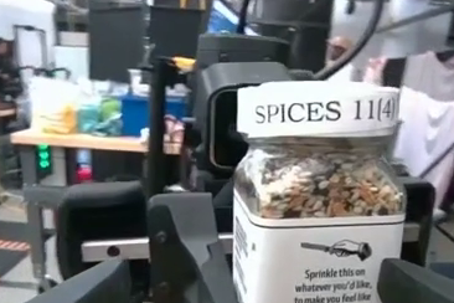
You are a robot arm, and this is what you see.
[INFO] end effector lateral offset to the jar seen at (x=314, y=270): Right by 15 millimetres.
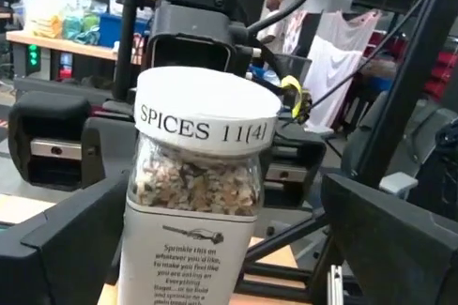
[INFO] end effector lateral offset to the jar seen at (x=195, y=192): Left by 10 millimetres.
